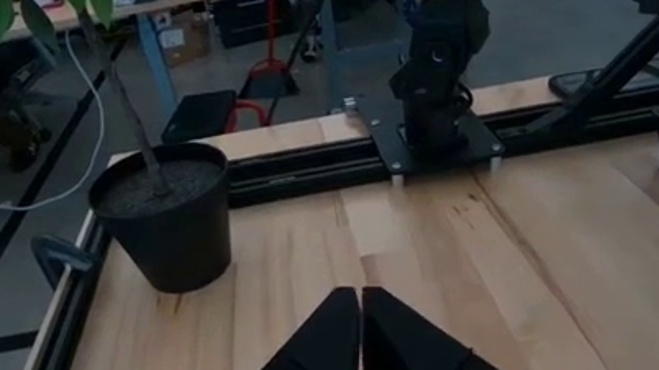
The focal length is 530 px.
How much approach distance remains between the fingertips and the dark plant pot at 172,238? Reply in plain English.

Looks like 30.5 cm.

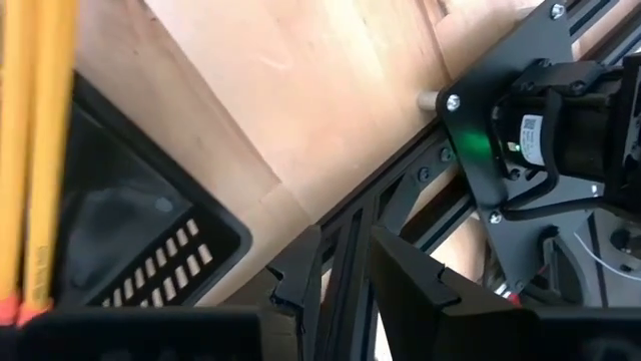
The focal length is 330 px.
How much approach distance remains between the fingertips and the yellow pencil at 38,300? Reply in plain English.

Looks like 1.5 cm.

